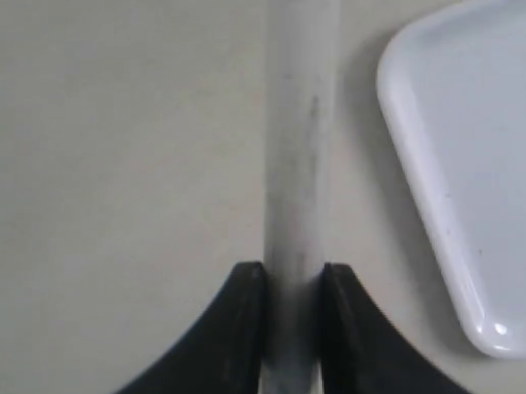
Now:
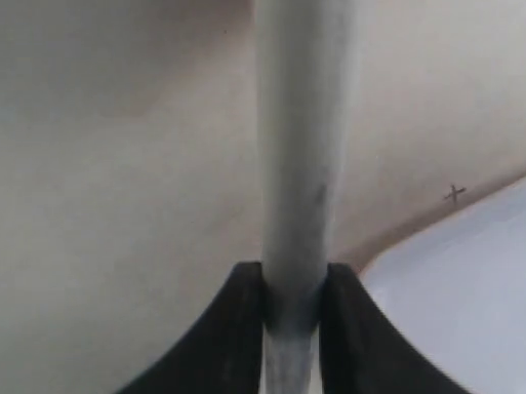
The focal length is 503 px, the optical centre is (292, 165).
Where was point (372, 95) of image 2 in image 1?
out of view
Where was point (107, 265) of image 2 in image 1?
[183, 6]
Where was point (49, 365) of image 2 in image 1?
[130, 93]
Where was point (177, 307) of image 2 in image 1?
[237, 56]
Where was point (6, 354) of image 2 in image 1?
[97, 76]
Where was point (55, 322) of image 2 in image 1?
[138, 53]
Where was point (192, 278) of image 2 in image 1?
[251, 30]
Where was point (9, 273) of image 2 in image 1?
[107, 2]
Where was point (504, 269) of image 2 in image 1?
out of view
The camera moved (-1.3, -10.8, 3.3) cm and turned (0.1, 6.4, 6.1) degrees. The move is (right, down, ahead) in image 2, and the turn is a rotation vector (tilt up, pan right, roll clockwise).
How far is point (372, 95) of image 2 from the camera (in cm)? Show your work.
Match in image 1: out of view, so can't triangulate
Estimated depth ≈ 19.7 cm
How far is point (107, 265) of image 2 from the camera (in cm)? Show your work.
Match in image 1: (183, 6)
Lens distortion: small
With the camera's turn undone = (183, 6) rotated by (-0.1, -6.4, -6.1) degrees = (106, 18)
Disparity in y = 18 − 265 = -247 px
Pixels from centre = 18 − 165 = -147 px
Depth = (focal length × move down − pixels from centre × move ahead) ÷ disparity = (503 × (-10.8) − (-147) × 3.3) ÷ (-247) = (-5432.4 − (-485.1)) ÷ (-247) = -4947.3 ÷ (-247) = 20.0 cm
